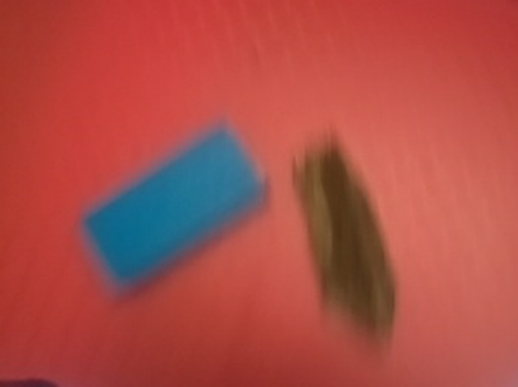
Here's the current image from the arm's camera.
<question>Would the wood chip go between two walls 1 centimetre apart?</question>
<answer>Nope.</answer>
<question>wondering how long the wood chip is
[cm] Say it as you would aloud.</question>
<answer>Seven centimetres.</answer>
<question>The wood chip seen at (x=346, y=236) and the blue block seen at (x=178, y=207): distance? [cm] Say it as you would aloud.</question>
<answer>Six centimetres.</answer>
